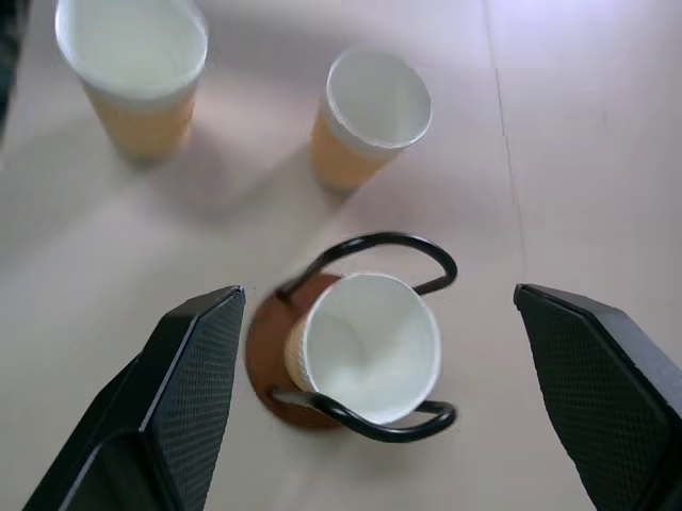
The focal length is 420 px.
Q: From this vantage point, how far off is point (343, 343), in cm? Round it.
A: Point (343, 343) sits about 30 cm away.
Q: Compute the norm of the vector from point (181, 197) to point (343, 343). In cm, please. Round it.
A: It's about 15 cm.
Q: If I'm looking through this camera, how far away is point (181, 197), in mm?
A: Depth: 293 mm.
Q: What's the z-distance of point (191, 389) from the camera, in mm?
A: Somewhere near 70 mm.
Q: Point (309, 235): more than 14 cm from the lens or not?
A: yes
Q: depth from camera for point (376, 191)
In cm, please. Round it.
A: 35 cm, roughly.
